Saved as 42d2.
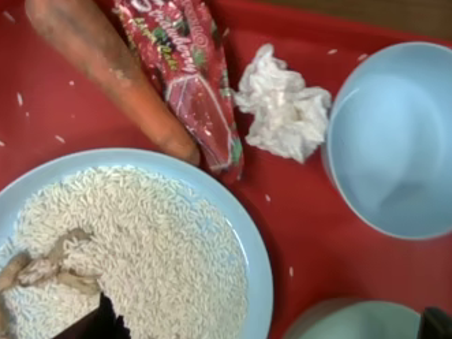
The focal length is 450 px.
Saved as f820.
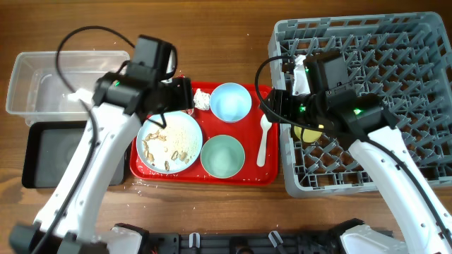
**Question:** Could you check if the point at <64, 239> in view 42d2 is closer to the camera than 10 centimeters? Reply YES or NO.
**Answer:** NO

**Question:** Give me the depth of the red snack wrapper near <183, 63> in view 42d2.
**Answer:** 27.0 centimeters

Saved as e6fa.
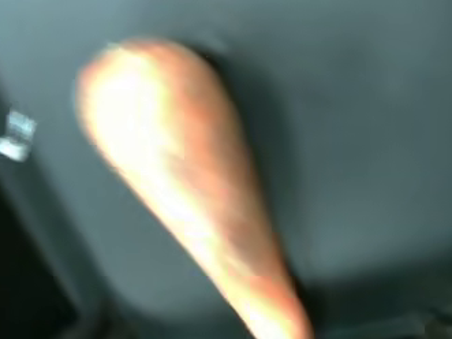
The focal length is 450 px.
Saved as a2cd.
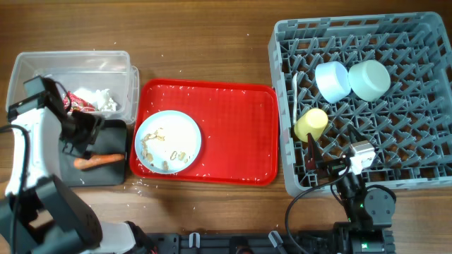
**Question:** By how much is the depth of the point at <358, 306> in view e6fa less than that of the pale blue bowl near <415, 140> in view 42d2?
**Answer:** 13.6 centimeters

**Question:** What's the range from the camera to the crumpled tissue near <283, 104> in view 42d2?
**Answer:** 25.8 centimeters

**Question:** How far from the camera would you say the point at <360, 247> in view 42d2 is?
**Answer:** 30.3 centimeters

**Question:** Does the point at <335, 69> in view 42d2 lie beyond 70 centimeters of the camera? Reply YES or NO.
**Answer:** NO

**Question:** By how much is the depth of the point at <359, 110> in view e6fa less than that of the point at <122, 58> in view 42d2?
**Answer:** 12.1 centimeters

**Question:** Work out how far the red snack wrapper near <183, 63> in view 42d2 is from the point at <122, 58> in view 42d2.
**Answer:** 3.6 centimeters

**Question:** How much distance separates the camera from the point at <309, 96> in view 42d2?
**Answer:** 24.8 centimeters

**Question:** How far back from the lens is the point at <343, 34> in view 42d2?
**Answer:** 28.4 centimeters

